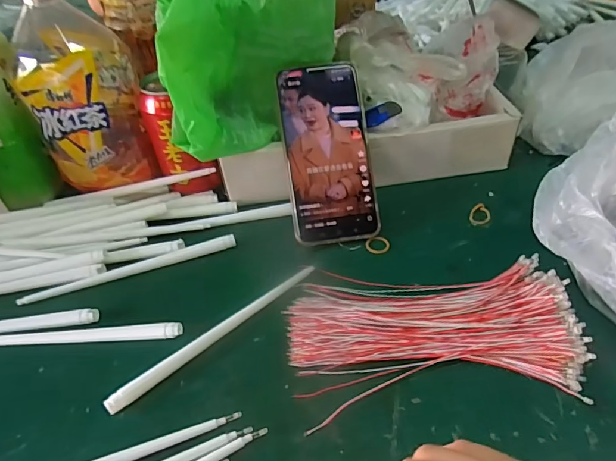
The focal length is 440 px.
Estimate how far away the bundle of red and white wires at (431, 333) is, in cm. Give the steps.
Edges: (287, 357), (583, 325)
Real span ~ 21.5 cm
Span in pixels = sqrt((583 - 287)**2 + (357 - 325)**2) = 298 px
Depth = focal length * real span / span in pixels = 440 * 21.5 / 298 = 31.7 cm
